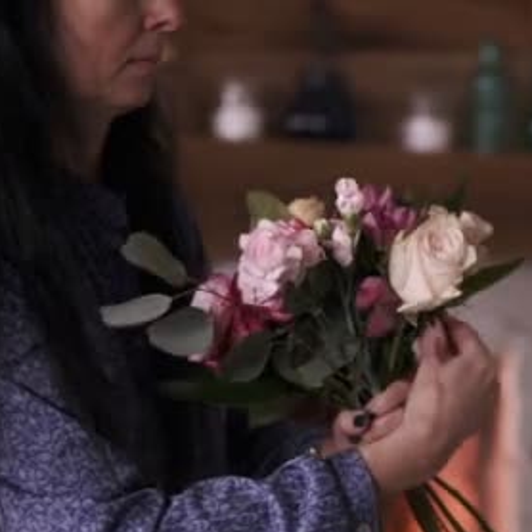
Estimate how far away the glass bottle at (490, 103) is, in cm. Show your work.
Endpoints: (491, 40), (490, 152)
Physical size ~ 21.5 cm
Size in the image = sqrt((491 - 490)**2 + (152 - 40)**2) = 112 px
Focal length ~ 1500 px
Distance = focal length * physical size / size in the image = 1500 * 21.5 / 112 = 287.9 cm
